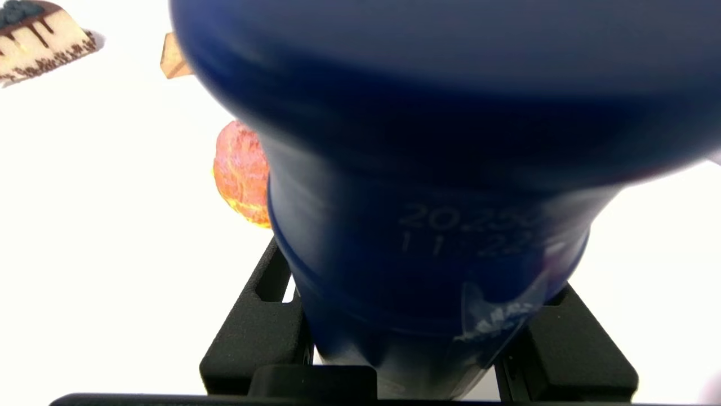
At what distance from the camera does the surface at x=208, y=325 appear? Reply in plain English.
From the viewpoint of this photo, the surface at x=208, y=325 is 201 millimetres away.
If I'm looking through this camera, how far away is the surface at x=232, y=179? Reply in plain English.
The surface at x=232, y=179 is at a depth of 210 millimetres.
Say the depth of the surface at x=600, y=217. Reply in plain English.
The depth of the surface at x=600, y=217 is 231 millimetres.
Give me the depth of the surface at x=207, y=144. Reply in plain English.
From the viewpoint of this photo, the surface at x=207, y=144 is 292 millimetres away.
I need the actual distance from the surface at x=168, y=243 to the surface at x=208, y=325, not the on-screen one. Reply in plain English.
The distance separating the surface at x=168, y=243 and the surface at x=208, y=325 is roughly 68 millimetres.
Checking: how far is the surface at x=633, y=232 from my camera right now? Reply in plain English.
From the viewpoint of this photo, the surface at x=633, y=232 is 223 millimetres away.
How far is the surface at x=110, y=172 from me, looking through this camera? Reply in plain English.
The depth of the surface at x=110, y=172 is 280 millimetres.
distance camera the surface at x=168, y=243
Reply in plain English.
The surface at x=168, y=243 lies at roughly 236 millimetres from the camera.
